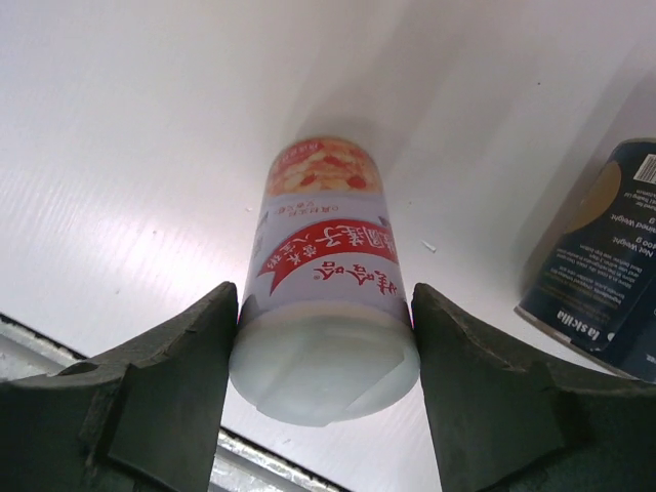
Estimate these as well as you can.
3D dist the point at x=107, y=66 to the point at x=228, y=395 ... 219 millimetres
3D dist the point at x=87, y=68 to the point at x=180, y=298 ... 148 millimetres
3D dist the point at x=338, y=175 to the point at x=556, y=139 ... 147 millimetres
